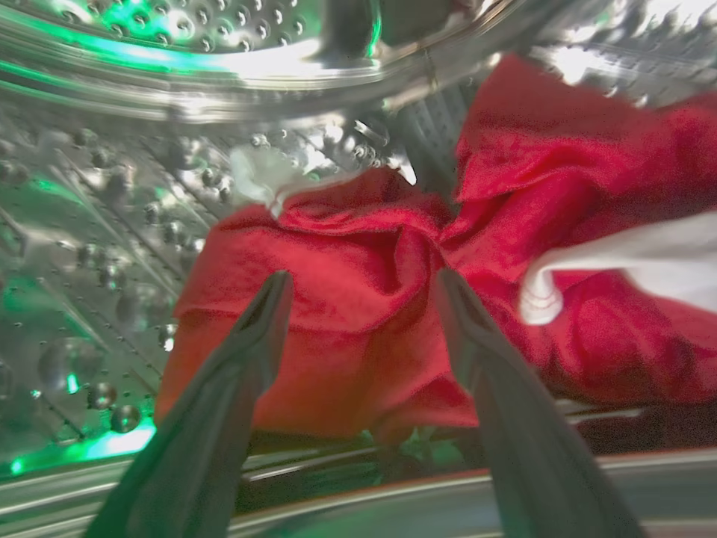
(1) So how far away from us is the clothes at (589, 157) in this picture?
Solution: about 144 mm
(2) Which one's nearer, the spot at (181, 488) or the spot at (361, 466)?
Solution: the spot at (181, 488)
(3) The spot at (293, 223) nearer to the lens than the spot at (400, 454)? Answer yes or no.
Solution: no
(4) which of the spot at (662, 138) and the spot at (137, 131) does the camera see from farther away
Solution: the spot at (137, 131)
